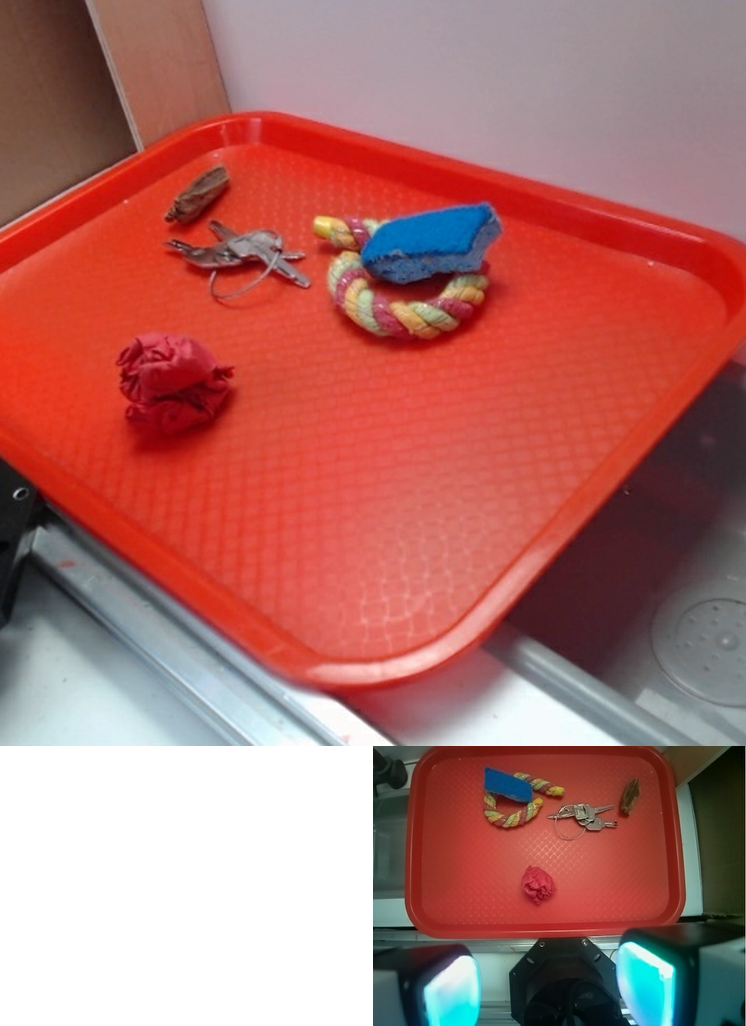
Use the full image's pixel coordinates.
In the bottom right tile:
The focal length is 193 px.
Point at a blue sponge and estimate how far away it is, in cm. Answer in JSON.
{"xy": [508, 784], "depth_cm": 26.0}
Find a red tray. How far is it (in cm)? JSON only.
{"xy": [426, 915], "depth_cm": 27.9}
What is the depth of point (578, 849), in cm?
28.9
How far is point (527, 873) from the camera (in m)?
0.257
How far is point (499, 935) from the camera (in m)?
0.271
